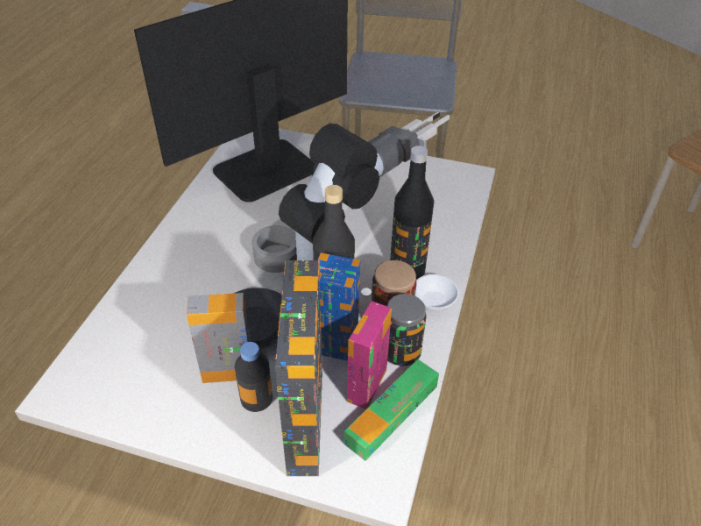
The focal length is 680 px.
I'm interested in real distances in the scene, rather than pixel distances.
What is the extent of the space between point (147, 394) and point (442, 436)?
1119 millimetres

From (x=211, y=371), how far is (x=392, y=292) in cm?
35.5

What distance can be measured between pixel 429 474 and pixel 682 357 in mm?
996

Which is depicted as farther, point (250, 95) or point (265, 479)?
point (250, 95)

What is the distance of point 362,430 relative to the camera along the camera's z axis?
3.617 ft

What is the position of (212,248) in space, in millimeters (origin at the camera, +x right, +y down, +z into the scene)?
(-300, -31, 1467)

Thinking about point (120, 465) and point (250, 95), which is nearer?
point (250, 95)

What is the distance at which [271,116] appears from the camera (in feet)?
5.048

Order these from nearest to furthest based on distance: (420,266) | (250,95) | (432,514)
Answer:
(420,266)
(250,95)
(432,514)

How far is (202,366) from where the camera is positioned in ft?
3.870

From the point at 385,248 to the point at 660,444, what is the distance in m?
1.193

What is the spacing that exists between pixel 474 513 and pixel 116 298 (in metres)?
1.160

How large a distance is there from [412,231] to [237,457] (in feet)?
1.725

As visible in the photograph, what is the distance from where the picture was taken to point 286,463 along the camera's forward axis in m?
1.058

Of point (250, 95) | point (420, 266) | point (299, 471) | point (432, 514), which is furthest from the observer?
point (432, 514)

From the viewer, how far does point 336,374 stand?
1232 mm

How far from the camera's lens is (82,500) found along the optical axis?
6.242 feet

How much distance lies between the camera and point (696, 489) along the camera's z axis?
195.0 cm

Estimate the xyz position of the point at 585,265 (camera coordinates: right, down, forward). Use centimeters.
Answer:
(90.8, 0.8, 260.6)

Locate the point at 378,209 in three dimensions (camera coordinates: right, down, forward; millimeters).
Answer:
(64, -125, 1569)

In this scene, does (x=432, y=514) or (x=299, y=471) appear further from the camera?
(x=432, y=514)

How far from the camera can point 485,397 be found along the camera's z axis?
7.107 ft

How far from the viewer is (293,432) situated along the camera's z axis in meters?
0.996
